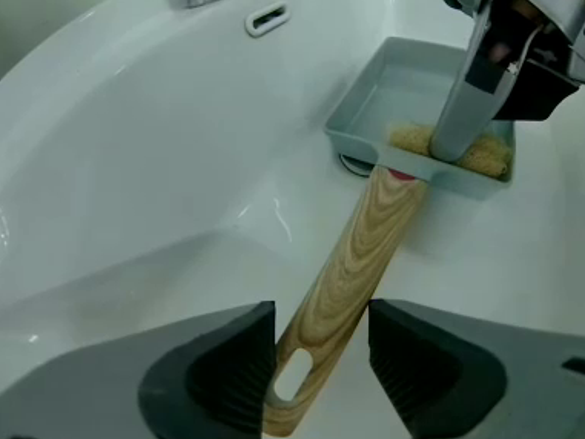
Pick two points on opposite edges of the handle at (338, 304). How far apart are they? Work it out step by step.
Physical size: about 2.8 cm
Endpoints: (310, 288), (361, 317)
Size in pixels = sqrt((361 - 310)^2 + (317 - 288)^2) = 59 px
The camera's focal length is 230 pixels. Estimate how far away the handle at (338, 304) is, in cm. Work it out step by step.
Depth = focal length * physical size / size in pixels = 230 * 2.8 / 59 = 10.9 cm
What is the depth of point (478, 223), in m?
0.176
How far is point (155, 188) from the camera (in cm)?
13.1
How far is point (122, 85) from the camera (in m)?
0.101
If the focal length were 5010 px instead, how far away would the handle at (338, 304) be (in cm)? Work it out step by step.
Depth = focal length * physical size / size in pixels = 5010 * 2.8 / 59 = 237.8 cm
